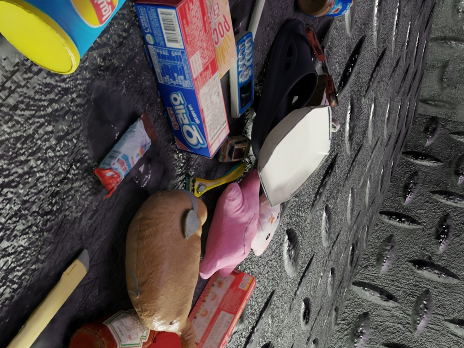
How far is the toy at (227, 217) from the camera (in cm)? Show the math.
Edges: (253, 169), (223, 277)
True size parallel to the image plane ≈ 18.7 cm
Apparent size = sqrt((253 - 223)^2 + (277 - 169)^2) = 112 px
Focal length ≈ 440 px
Depth = focal length * true size / apparent size = 440 * 18.7 / 112 = 73.5 cm
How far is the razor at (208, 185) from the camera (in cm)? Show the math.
Edges: (185, 187), (243, 173)
True size parallel to the image plane ≈ 9.0 cm
Apparent size = sqrt((243 - 185)^2 + (187 - 173)^2) = 60 px
Depth = focal length * true size / apparent size = 440 * 9.0 / 60 = 66.0 cm
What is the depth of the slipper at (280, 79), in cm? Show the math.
Edges: (288, 19), (257, 157)
True size parallel to the image plane ≈ 24.8 cm
Apparent size = sqrt((288 - 257)^2 + (157 - 19)^2) = 141 px
Depth = focal length * true size / apparent size = 440 * 24.8 / 141 = 77.4 cm
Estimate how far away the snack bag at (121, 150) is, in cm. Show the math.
Edges: (146, 113), (103, 199)
True size parallel to the image plane ≈ 10.5 cm
Apparent size = sqrt((146 - 103)^2 + (199 - 113)^2) = 96 px
Depth = focal length * true size / apparent size = 440 * 10.5 / 96 = 48.1 cm
